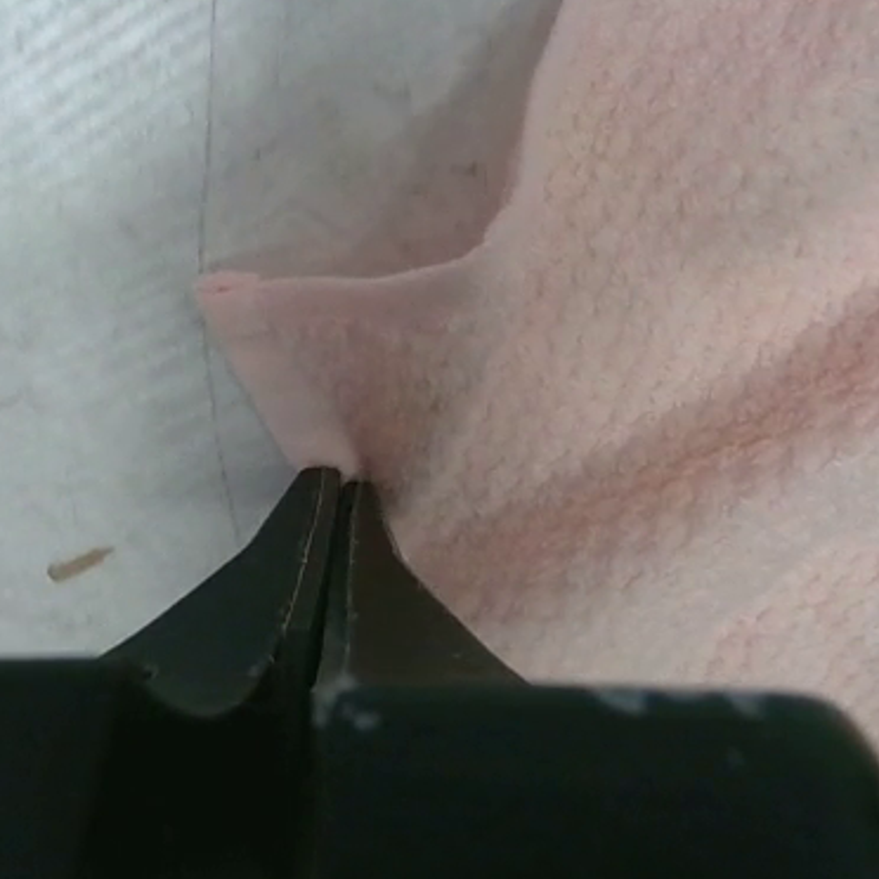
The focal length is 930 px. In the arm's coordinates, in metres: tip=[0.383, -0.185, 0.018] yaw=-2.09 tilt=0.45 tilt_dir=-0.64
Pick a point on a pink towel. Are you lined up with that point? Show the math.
Pink towel: at (759, 405)
Spot straight below the gripper: (337, 496)
Gap right in the picture ≈ 0.066 m
Gap up in the picture ≈ 0.017 m
Picture right, in the arm's axes = (cos(yaw), sin(yaw)) = (cos(-2.09), sin(-2.09)) = (-0.496, -0.868)
Picture up, in the arm's axes = (-sin(yaw), cos(yaw)) = (0.868, -0.496)
Move = gap right × picture right + gap up × picture up = 0.066 × (-0.496, -0.868) + 0.017 × (0.868, -0.496) = (-0.018, -0.066) m
New position = tip + move = (0.383, -0.185) + (-0.018, -0.066) = (0.365, -0.251) m
Distance to move = √((-0.018)² + (-0.066)²) = 0.068 m
Lined up (within 0.02 m)? 0.068 ≥ 0.02, so no
